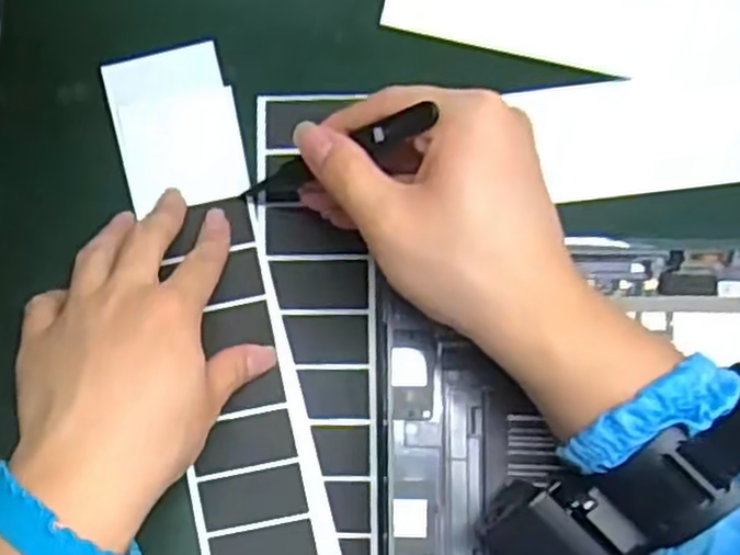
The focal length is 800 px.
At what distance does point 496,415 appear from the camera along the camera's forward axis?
367mm

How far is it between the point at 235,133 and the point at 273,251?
0.209 ft

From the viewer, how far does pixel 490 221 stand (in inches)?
12.53

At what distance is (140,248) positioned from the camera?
34.1cm

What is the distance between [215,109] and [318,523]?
21.1 cm

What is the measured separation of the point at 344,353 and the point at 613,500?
135 mm

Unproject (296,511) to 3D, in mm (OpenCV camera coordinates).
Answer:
(-35, 111, 364)

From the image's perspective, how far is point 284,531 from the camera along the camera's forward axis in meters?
0.361

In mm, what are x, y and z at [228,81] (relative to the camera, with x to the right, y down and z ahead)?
(-74, -95, 415)

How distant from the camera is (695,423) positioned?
30.0 cm

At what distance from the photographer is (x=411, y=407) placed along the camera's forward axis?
36.0 cm

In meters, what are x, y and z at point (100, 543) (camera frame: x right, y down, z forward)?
(-0.093, 0.092, 0.254)

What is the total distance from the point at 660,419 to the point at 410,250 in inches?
4.24

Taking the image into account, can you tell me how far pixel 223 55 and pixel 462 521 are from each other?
25.5cm

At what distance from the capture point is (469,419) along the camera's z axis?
36.5cm

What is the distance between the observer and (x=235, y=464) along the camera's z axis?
366 mm

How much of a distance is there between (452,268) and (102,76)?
0.689 ft

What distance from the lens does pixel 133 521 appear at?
0.881ft
